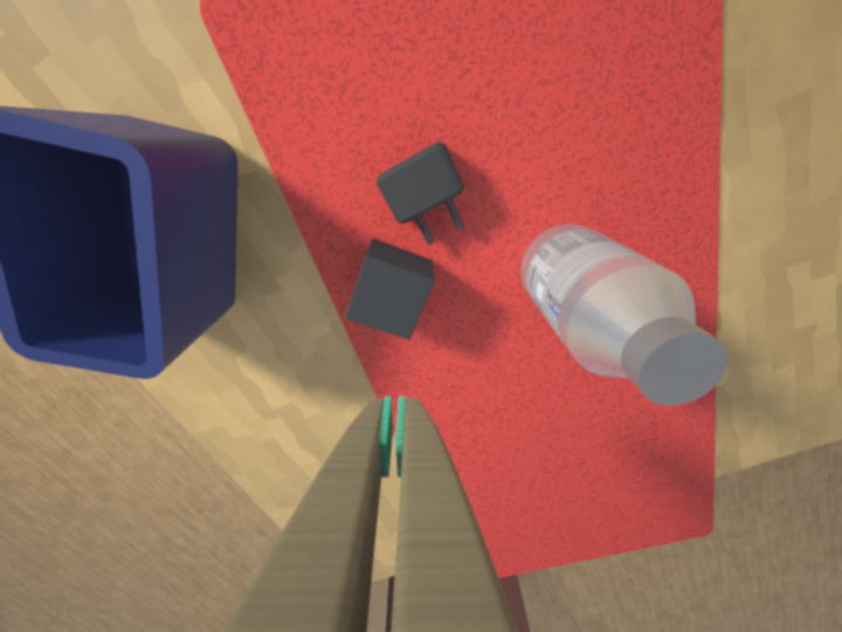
What distance along the pointing axis separates the jaws from the bottle in mm?
25 mm
Please say if the bin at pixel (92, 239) is on the left or right of the tool.
Left
Is the gripper more to the left than the plug is?
Yep
Can you tell me the distance from the gripper's fingers to the cube in mm?
83 mm
For alignment with the bottle, what lateral step should the arm take in mm?
Right 87 mm
In the wrist camera image, what side-to-side and up-down translation aligns the tool tip with the spot at pixel (25, 125) in mm?
Left 132 mm; up 92 mm
